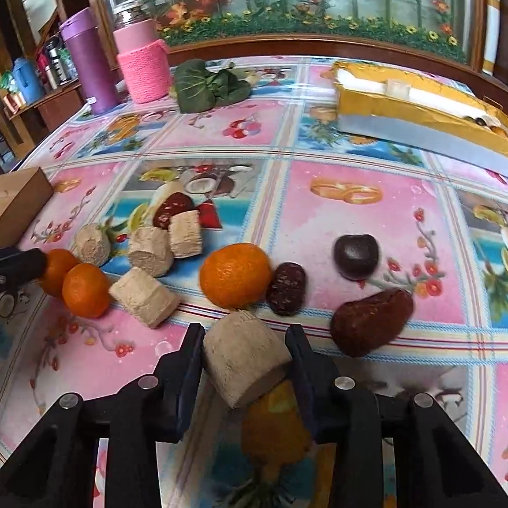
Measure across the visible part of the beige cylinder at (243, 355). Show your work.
Real span ≈ 3.1 cm
Edges: (211, 376), (277, 334)
Span in the image = sqrt((277 - 211)^2 + (376 - 334)^2) = 78 px
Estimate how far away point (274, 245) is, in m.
0.16
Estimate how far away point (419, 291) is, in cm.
13.2
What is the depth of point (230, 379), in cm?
9.4
